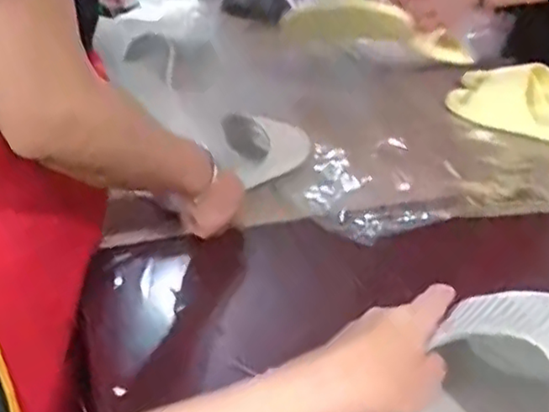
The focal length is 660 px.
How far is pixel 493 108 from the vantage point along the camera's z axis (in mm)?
1028

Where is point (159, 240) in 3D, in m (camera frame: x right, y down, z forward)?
(-0.119, 0.036, 0.680)

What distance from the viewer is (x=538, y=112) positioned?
3.395 feet

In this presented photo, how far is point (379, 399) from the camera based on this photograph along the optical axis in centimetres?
37.7

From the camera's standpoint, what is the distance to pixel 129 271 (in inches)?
26.14

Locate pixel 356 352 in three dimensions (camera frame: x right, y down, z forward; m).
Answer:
(0.047, 0.085, 0.378)

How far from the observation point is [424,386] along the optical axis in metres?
0.395

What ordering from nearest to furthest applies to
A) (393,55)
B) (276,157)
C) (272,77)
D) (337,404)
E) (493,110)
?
(337,404) → (276,157) → (493,110) → (393,55) → (272,77)

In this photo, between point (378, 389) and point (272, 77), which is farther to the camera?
point (272, 77)

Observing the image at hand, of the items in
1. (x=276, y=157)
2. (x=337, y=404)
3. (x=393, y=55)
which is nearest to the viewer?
(x=337, y=404)

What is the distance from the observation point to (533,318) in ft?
1.408

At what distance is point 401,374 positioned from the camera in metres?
0.388

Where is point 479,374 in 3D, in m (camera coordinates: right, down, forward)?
(0.138, 0.114, 0.439)

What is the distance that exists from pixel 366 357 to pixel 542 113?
2.595 ft

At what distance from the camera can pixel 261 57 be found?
4.534 ft

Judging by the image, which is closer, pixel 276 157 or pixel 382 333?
pixel 382 333

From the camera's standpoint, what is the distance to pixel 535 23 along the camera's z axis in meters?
1.259

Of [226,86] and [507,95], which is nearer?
[507,95]

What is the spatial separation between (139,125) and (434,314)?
407mm

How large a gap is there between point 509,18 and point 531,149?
39.3 cm

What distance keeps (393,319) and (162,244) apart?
34.1cm

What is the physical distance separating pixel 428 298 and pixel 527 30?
0.998 metres

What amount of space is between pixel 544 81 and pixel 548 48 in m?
0.239
